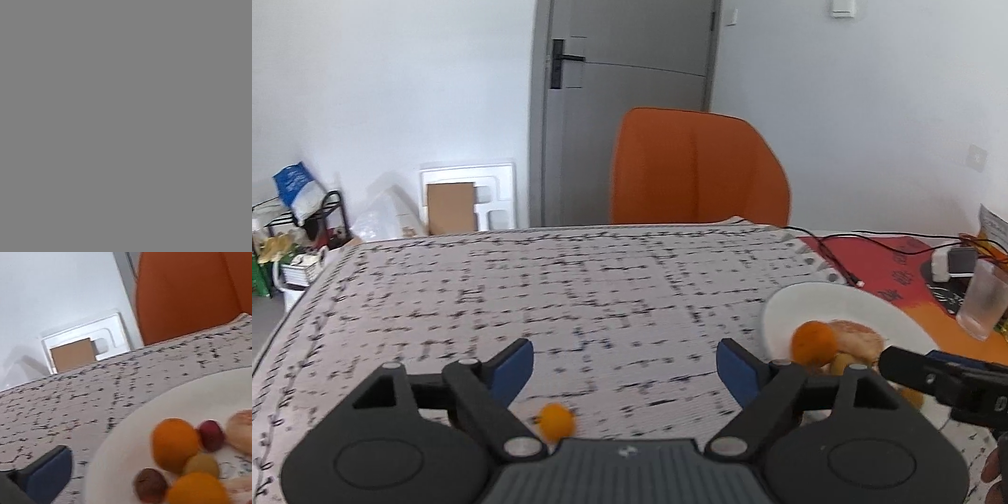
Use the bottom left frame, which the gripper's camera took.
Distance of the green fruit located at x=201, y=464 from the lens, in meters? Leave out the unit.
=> 0.213
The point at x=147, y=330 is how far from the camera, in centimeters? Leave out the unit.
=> 67.9
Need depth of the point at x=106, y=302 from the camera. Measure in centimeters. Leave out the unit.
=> 171.2
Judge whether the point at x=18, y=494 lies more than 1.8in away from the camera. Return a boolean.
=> true
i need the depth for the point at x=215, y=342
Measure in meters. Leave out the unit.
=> 0.447
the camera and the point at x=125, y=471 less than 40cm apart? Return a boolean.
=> true
